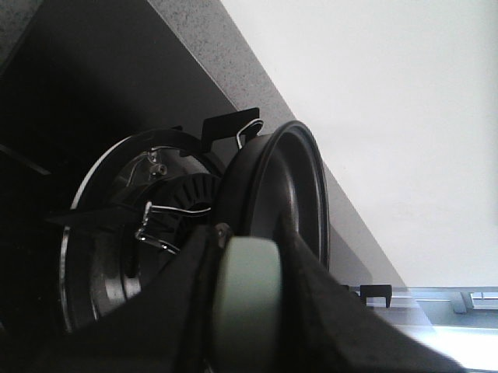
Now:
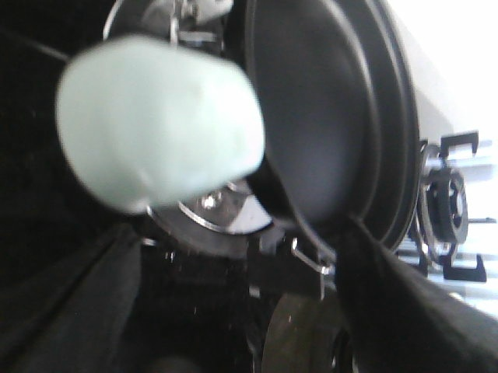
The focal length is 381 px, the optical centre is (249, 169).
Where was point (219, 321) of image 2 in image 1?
out of view
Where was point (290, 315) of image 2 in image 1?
out of view
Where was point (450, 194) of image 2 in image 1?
hidden
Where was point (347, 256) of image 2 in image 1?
on the gripper
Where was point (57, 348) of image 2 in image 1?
on the gripper
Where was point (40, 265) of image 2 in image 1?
out of view
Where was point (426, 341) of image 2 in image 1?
on the gripper
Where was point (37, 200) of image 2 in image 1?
out of view
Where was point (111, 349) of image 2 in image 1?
on the gripper
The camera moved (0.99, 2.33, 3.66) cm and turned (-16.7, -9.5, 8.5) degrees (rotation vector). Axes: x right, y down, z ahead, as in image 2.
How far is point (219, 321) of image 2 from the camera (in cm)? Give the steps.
Match in image 1: out of view, so can't triangulate
Depth by eye ≈ 22.5 cm
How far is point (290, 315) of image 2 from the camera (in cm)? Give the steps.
Match in image 1: out of view, so can't triangulate
Depth by eye ≈ 27.8 cm
